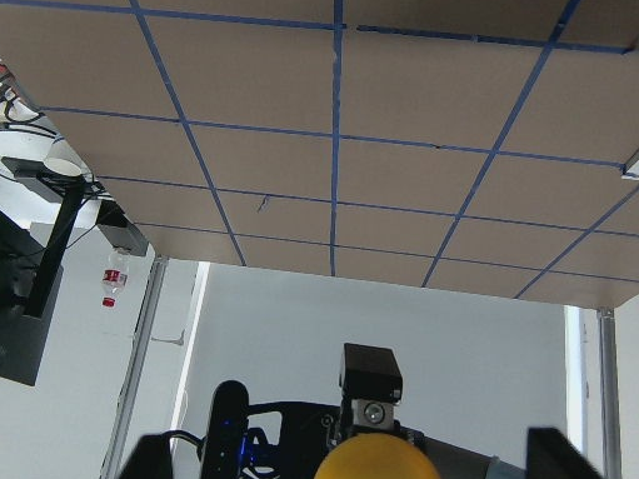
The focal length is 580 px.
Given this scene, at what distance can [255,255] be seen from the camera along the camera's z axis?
148.8cm

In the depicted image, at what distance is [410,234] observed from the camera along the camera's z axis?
122.7cm

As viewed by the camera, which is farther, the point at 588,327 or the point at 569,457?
the point at 588,327

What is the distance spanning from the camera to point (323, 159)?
968mm

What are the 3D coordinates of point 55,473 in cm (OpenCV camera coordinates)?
(-105.1, 93.2, 229.2)

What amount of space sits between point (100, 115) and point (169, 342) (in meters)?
1.596

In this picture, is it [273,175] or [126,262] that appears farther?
[126,262]

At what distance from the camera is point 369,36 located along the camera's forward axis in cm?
68.0

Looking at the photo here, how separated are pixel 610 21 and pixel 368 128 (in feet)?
1.134

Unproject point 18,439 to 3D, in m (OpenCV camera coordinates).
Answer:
(-1.222, 0.812, 2.327)

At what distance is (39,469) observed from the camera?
2.296 meters

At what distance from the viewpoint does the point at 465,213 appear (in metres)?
1.095

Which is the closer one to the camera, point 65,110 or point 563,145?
point 563,145

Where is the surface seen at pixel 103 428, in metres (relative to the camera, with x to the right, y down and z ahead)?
(-0.877, 0.766, 2.340)

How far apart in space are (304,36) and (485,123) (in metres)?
0.290

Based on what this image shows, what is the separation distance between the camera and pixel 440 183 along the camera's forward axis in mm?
994

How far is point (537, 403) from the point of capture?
2175 millimetres

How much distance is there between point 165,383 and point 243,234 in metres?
1.235

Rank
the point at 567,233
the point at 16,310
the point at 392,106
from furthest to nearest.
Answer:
the point at 16,310 → the point at 567,233 → the point at 392,106

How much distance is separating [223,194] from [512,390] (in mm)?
1529

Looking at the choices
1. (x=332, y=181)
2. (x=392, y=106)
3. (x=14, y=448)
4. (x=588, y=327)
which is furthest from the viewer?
(x=14, y=448)

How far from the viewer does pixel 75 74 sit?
0.823 m

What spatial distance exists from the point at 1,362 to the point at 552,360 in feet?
6.072
